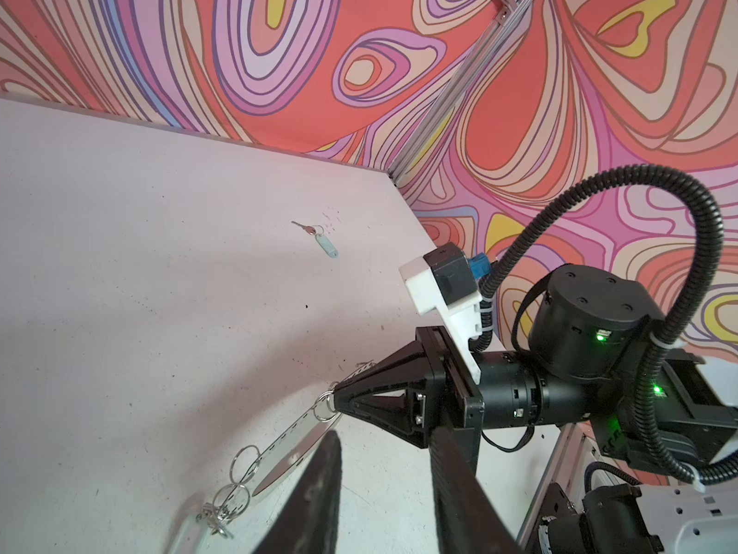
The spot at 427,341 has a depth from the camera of 10.2 inches.
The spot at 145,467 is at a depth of 10.2 inches.
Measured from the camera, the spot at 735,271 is 18.6 inches away.
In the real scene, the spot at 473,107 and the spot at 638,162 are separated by 14.7 inches, point to point.
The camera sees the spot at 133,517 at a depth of 9.5 inches.
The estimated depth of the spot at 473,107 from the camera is 29.4 inches.
